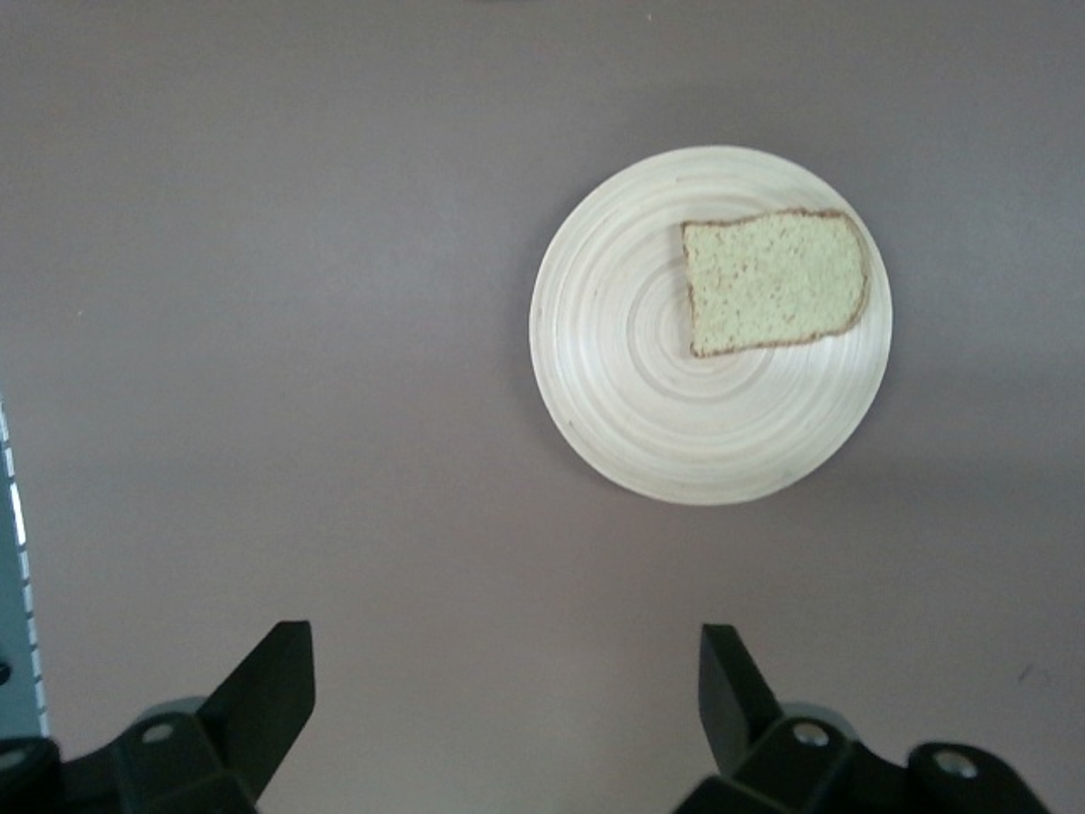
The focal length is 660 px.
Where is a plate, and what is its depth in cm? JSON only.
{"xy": [680, 428], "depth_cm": 58.9}
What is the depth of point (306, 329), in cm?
64.3
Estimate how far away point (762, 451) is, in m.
0.574
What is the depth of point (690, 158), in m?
0.541
